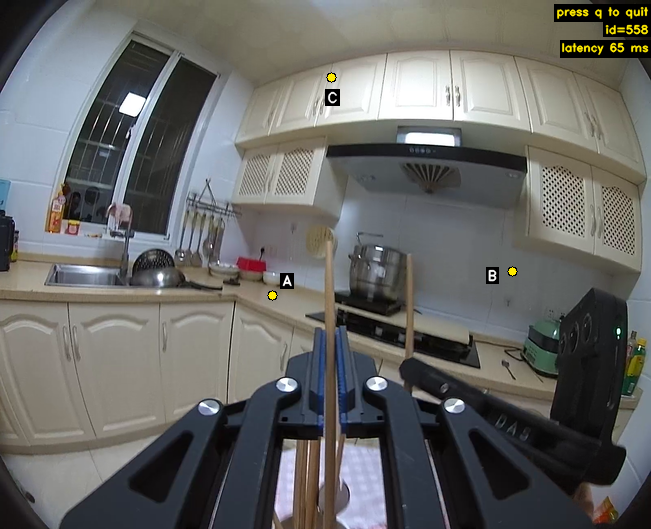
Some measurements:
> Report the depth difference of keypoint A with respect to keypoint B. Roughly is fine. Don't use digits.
Thirty-six centimetres.
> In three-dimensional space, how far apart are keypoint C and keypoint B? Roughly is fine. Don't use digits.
One hundred fifty-two centimetres.
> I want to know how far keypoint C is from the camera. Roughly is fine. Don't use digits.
One hundred eighteen centimetres.
